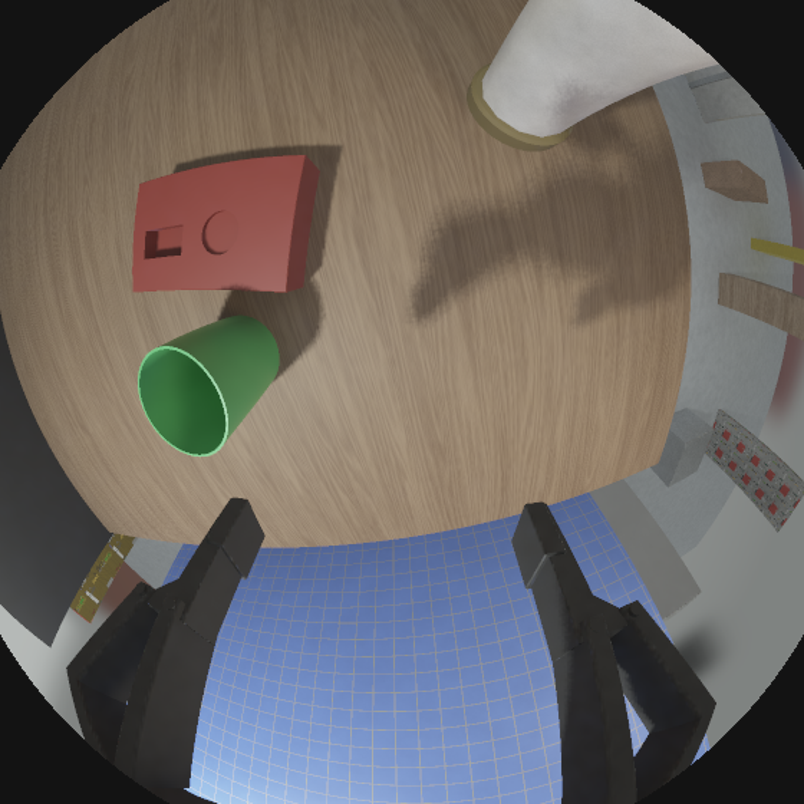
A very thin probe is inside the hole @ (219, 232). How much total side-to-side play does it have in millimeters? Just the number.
33

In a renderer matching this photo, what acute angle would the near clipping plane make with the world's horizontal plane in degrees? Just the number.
27

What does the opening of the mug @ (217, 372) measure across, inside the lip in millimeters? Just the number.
76

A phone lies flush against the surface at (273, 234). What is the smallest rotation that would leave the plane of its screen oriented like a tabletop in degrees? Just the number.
0

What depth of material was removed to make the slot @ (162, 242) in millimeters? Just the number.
15

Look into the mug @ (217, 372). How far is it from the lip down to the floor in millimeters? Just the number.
93

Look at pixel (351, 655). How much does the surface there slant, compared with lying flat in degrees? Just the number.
90

